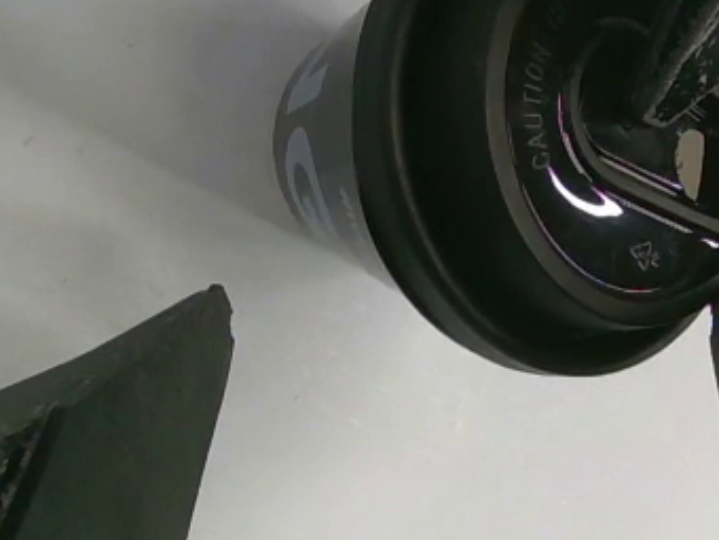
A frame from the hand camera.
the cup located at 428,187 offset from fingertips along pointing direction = 6 mm
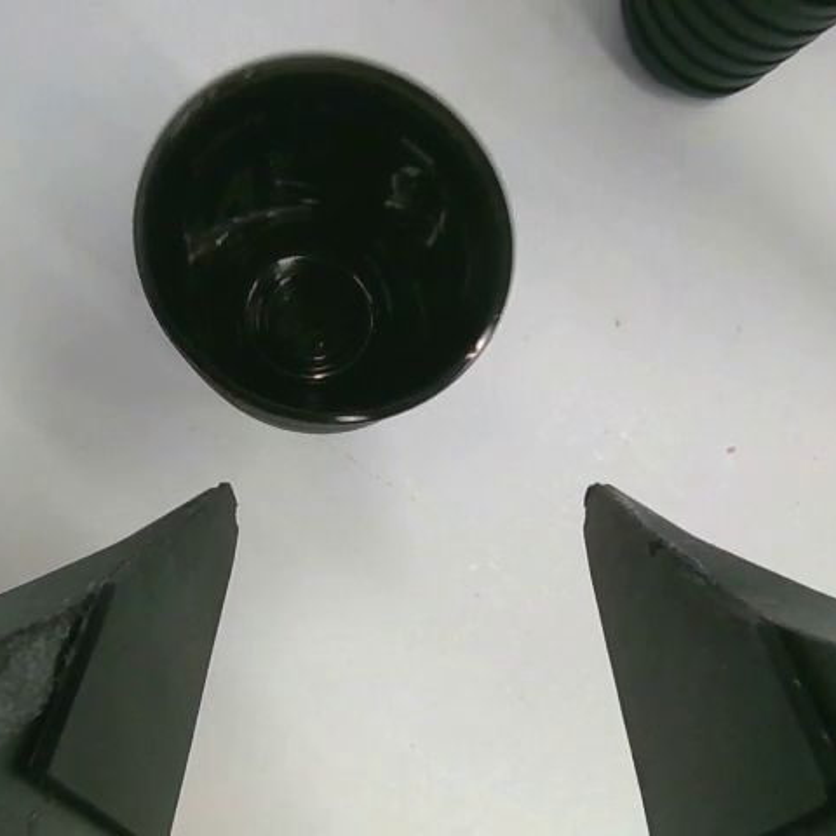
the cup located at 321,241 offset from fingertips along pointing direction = 121 mm
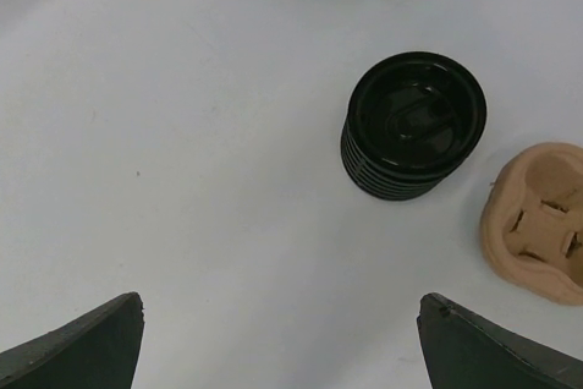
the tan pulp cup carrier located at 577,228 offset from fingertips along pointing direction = 162 mm
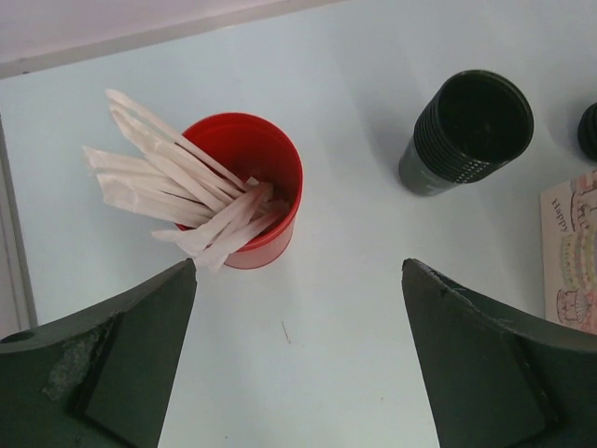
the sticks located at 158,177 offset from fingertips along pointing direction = 101 mm
